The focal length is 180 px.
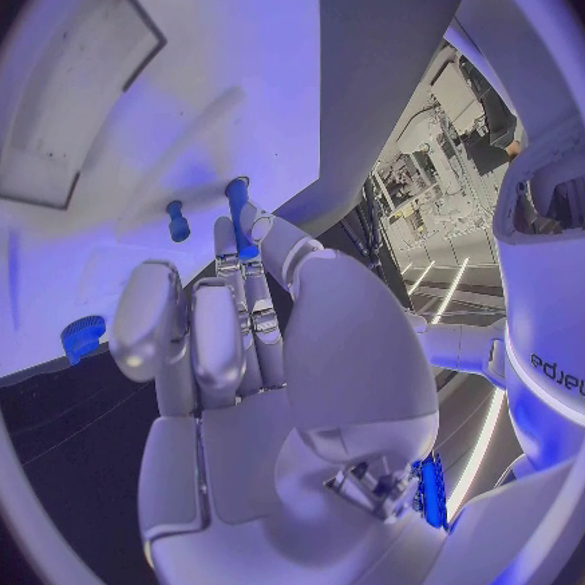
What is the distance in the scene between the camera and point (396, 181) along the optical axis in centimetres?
293.3

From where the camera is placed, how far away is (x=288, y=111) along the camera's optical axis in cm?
9.7

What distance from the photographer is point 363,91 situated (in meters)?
0.11

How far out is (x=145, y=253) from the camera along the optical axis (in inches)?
4.71

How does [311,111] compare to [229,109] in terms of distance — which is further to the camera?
[311,111]

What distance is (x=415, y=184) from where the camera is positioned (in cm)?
273.7

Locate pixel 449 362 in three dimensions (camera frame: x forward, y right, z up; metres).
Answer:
(0.318, 0.366, -0.137)

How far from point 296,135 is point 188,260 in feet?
0.52

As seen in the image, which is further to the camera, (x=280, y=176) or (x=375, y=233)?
(x=375, y=233)

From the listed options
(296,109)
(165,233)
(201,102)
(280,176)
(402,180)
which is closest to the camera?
(201,102)

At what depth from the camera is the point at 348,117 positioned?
13.5 centimetres

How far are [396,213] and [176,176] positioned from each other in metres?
3.36

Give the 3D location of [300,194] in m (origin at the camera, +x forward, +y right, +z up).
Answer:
(0.236, 0.011, 0.109)

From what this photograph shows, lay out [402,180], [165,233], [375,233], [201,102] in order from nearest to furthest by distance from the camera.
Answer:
[201,102] → [165,233] → [375,233] → [402,180]

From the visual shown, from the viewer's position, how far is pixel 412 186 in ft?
9.27

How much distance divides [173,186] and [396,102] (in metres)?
0.24

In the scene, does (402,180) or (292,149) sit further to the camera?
(402,180)

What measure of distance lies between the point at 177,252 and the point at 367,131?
0.24 metres

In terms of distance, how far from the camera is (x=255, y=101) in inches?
3.03

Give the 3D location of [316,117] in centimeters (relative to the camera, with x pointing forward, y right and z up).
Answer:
(11.5, 1.9, 11.1)

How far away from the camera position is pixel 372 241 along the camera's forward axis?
0.64m

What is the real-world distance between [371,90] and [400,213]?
3.21 m

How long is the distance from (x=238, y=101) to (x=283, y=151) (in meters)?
0.07
